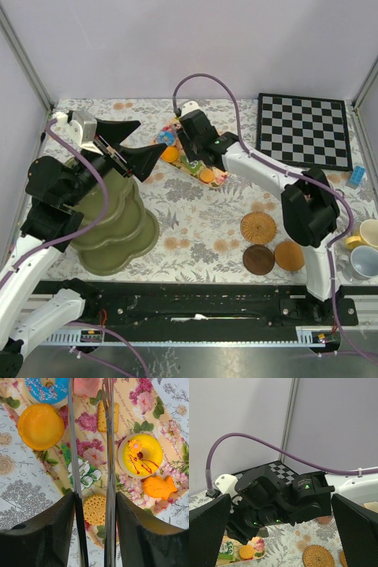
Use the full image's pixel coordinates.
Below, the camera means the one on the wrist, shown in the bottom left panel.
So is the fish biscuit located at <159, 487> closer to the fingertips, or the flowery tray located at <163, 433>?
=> The fish biscuit.
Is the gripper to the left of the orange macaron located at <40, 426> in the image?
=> No.
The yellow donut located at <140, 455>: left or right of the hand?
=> Right.
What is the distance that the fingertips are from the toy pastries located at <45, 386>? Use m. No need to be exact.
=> 0.18 m.
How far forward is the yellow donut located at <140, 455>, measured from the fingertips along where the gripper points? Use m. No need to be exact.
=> 0.10 m.
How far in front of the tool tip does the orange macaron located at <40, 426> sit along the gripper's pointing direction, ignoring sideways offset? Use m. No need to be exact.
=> 0.12 m.
